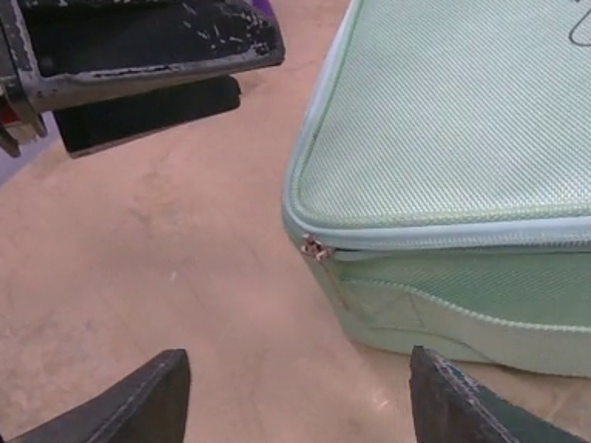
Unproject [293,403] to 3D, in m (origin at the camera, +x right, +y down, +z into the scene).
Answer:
(-0.001, 0.088, 0.287)

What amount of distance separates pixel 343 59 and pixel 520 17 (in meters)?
0.08

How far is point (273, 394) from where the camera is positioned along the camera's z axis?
29.6 centimetres

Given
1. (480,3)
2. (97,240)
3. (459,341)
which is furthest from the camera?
(97,240)

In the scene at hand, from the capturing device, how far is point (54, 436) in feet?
0.29

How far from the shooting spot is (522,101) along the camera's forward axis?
0.23m

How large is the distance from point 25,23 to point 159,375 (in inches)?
4.00

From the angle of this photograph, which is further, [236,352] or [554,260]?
[236,352]

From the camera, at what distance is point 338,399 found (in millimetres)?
279

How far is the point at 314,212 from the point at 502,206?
71mm

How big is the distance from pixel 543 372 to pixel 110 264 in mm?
297

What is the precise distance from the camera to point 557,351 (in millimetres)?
210

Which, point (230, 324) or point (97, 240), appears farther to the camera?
point (97, 240)

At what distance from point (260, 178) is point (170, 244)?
0.250 ft

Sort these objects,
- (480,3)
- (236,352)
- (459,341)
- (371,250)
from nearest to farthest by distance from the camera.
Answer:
(371,250) < (459,341) < (480,3) < (236,352)

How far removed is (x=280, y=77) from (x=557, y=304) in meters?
0.35

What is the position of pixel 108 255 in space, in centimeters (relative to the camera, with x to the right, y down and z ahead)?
(-13.4, 2.5, 43.6)

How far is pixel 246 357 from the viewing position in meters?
0.32

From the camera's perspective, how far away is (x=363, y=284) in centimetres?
23.7

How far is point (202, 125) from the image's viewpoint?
0.50m

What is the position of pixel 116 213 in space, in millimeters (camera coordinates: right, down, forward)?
(-137, -5, 468)

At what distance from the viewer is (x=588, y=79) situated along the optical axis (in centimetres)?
21.7

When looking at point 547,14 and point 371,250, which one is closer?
point 371,250
